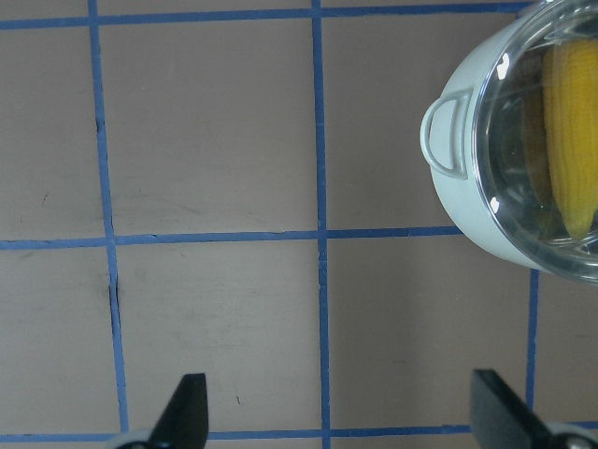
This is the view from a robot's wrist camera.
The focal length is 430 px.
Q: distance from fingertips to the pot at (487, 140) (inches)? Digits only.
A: 10.5
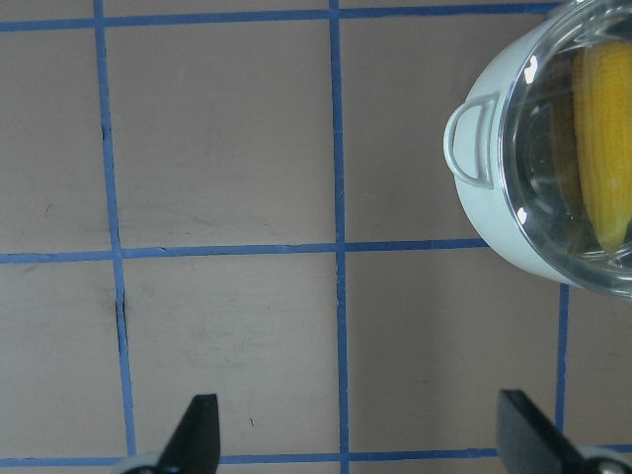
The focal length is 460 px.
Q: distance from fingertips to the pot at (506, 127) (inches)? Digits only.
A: 10.6
